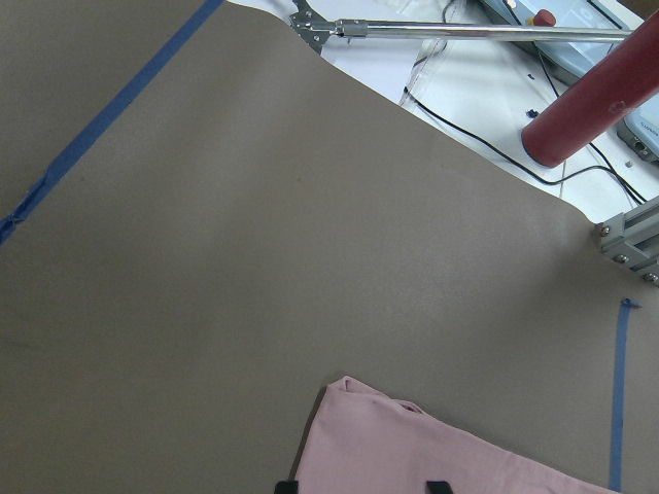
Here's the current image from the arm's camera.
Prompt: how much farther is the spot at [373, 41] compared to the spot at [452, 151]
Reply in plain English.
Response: The extra depth of the spot at [373, 41] over the spot at [452, 151] is 16.7 centimetres.

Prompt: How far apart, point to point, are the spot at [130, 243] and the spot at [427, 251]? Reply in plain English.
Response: The segment joining the spot at [130, 243] and the spot at [427, 251] has a length of 19.5 centimetres.

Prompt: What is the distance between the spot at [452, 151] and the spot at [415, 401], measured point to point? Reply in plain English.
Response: The segment joining the spot at [452, 151] and the spot at [415, 401] has a length of 20.5 centimetres.

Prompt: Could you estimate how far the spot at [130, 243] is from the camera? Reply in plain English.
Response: The spot at [130, 243] lies at roughly 26.6 centimetres from the camera.

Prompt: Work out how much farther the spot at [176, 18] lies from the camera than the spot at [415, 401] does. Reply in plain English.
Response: The depth gap between the spot at [415, 401] and the farther spot at [176, 18] is 5.6 centimetres.

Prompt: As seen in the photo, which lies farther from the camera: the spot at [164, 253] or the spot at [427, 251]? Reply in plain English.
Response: Of the spot at [164, 253] and the spot at [427, 251], the one sitting further away is the spot at [427, 251].

